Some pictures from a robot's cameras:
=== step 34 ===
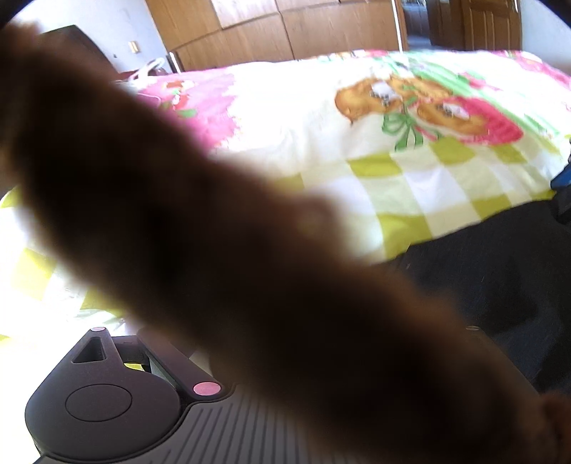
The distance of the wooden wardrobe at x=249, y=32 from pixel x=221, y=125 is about 156.2 cm.
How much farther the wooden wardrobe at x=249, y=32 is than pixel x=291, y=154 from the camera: 106.8 cm.
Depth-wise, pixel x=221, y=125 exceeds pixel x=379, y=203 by 20.4 cm.
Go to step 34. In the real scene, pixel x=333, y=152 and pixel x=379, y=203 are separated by 10.4 cm, point to point.
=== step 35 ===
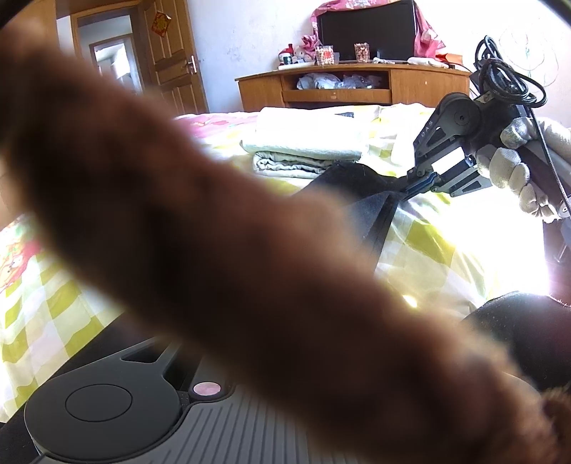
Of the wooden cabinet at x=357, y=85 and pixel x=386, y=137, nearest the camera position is pixel x=386, y=137.
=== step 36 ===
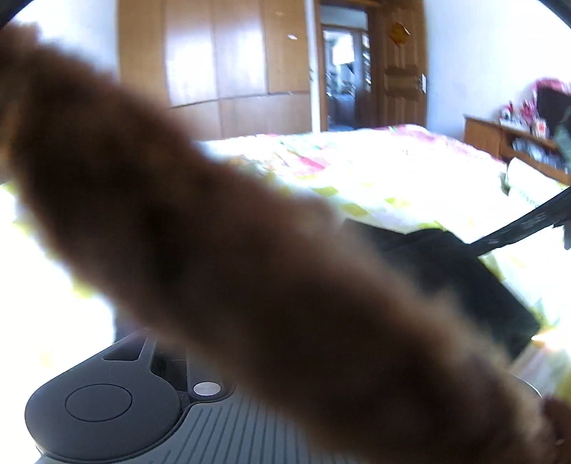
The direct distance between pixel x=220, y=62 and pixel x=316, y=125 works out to 111.8 cm.
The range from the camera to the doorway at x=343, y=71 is 367.3 cm.
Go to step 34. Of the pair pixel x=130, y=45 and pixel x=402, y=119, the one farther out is pixel x=130, y=45.
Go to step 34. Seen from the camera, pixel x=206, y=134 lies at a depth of 38.6 cm.
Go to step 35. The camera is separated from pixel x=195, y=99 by 227.1 cm.
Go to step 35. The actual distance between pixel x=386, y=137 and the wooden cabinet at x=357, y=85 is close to 90.3 cm.
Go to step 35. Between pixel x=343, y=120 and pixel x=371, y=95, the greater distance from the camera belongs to pixel x=371, y=95.
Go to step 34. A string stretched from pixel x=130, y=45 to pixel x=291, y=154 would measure 146.6 cm.
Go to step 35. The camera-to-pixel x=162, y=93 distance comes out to 240.3 cm.
